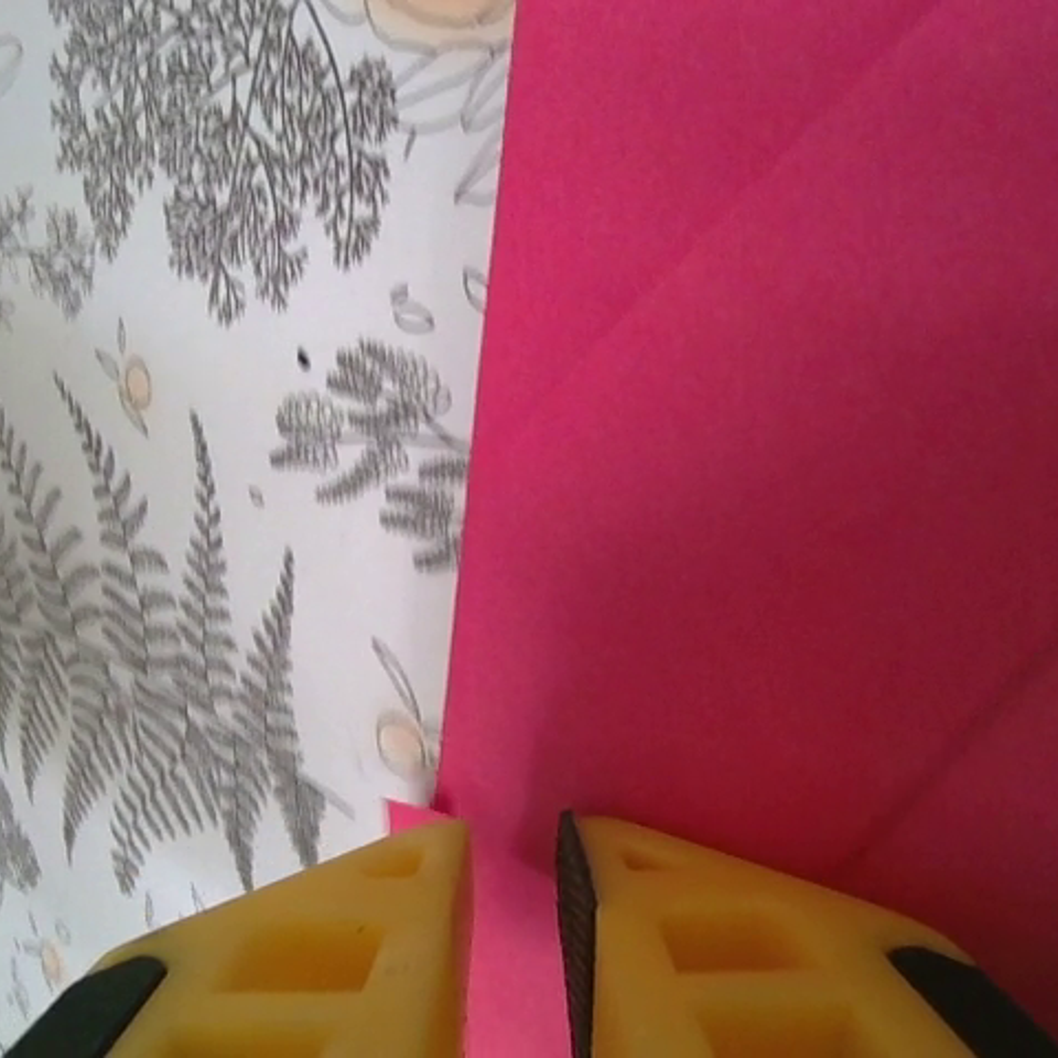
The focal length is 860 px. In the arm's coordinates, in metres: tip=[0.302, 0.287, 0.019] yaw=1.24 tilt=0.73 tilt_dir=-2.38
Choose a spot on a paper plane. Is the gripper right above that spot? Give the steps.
Paper plane: pixel (836, 441)
Spot straight below the gripper: (546, 840)
Error right in the image ~ 0.031 m
Error up in the image ~ 0.046 m
Image right, in the arm's axes = (cos(yaw), sin(yaw)) = (cos(1.24), sin(1.24)) = (0.325, 0.946)
Image up, in the arm's axes = (-sin(yaw), cos(yaw)) = (-0.946, 0.325)
Move = error right * image right + error up * image up = 0.031 * (0.325, 0.946) + 0.046 * (-0.946, 0.325) = (-0.033, 0.044) m
New position = tip + move = (0.302, 0.287) + (-0.033, 0.044) = (0.269, 0.331) m
Distance to move = sqrt((-0.033)**2 + 0.044**2) = 0.055 m
Lined up (within 0.02 m)? 0.055 >= 0.02, so no
